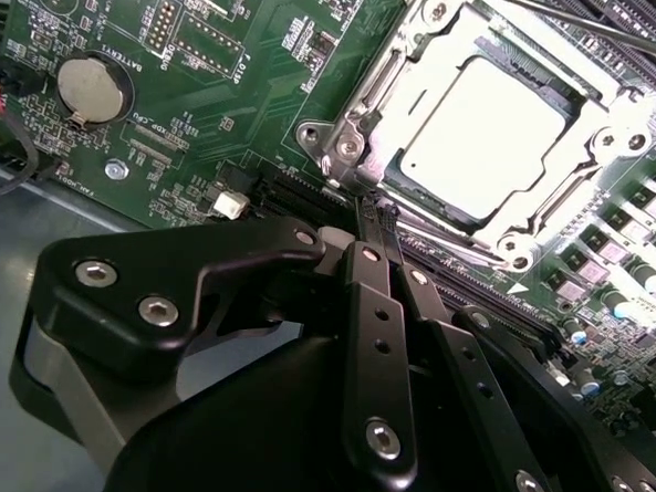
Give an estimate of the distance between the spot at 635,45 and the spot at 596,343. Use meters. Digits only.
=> 0.121
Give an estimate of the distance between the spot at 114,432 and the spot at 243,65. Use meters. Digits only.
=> 0.111
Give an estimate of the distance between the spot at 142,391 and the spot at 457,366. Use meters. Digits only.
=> 0.059
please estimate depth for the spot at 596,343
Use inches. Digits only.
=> 7.4
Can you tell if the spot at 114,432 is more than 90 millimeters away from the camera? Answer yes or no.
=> No.
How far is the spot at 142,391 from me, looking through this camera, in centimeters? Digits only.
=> 7.0
